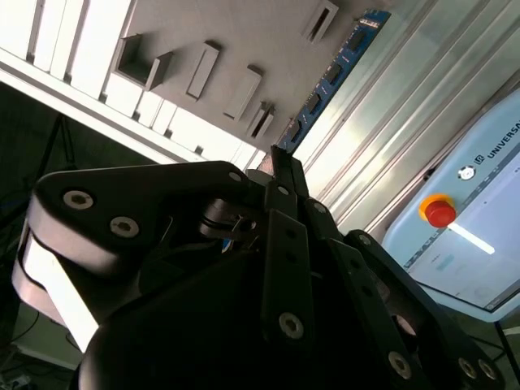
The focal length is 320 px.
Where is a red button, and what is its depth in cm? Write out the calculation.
Pixel: (439, 211)
Endpoints: (432, 202), (448, 224)
Size in pixels = √((448 - 432)² + (224 - 202)²) = 27 px
Actual size ≈ 2.8 cm
Depth = focal length · actual size / size in pixels = 320 · 2.8 / 27 = 33.2 cm
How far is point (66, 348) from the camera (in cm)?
178.2
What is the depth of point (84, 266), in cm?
7.0
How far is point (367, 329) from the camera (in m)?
0.072
